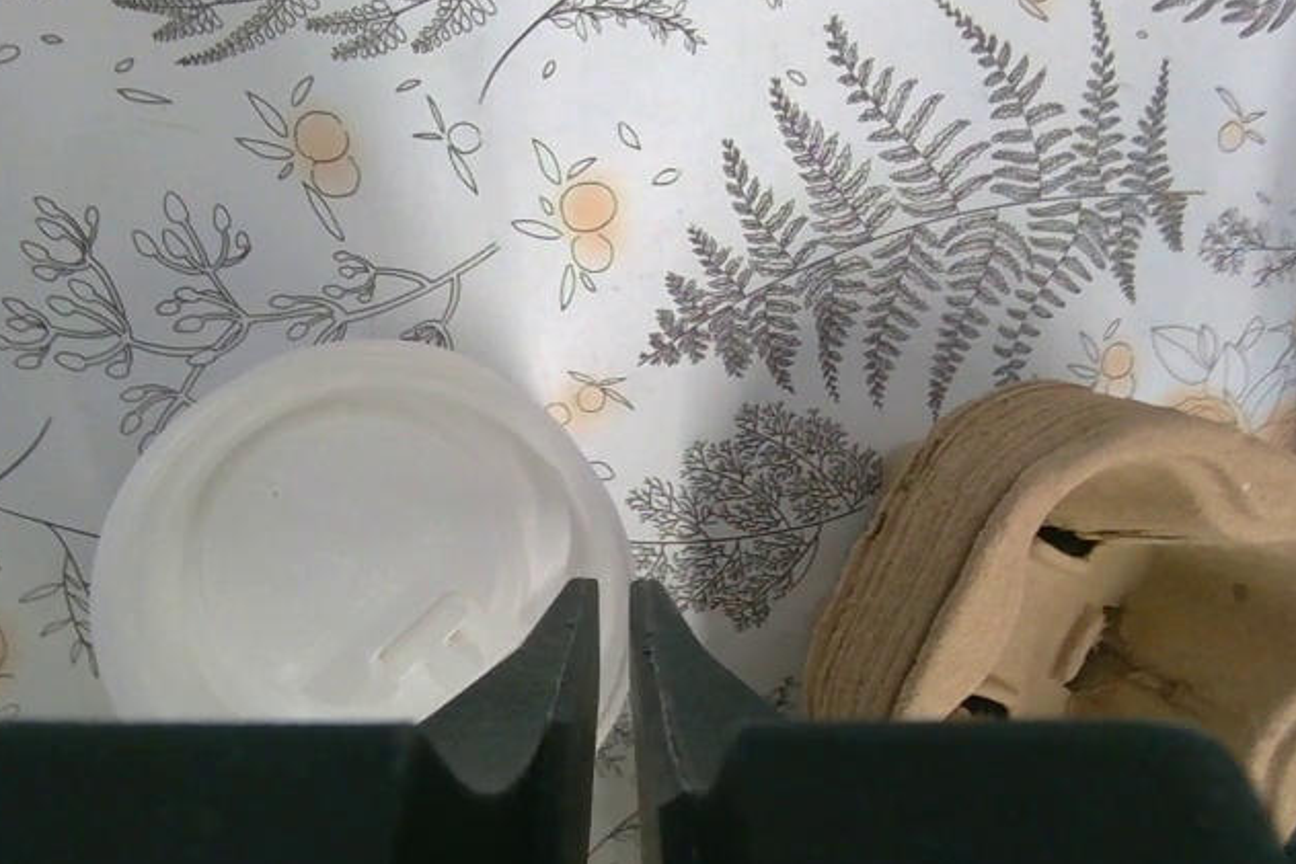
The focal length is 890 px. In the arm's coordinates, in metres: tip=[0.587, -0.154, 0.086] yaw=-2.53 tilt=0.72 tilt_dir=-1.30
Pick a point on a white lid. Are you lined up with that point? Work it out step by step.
White lid: at (362, 516)
Going straight down, the gripper lands at: (562, 520)
Gap right in the image ~ -0.042 m
Gap up in the image ~ 0.003 m
Image right, in the arm's axes = (cos(yaw), sin(yaw)) = (cos(-2.53), sin(-2.53)) = (-0.819, -0.574)
Image up, in the arm's axes = (-sin(yaw), cos(yaw)) = (0.574, -0.819)
Move = gap right * image right + gap up * image up = -0.042 * (-0.819, -0.574) + 0.003 * (0.574, -0.819) = (0.036, 0.022) m
New position = tip + move = (0.587, -0.154) + (0.036, 0.022) = (0.623, -0.132) m
Length of the move = sqrt(0.036**2 + 0.022**2) = 0.042 m
Lined up (within 0.02 m)? 0.042 >= 0.02, so no
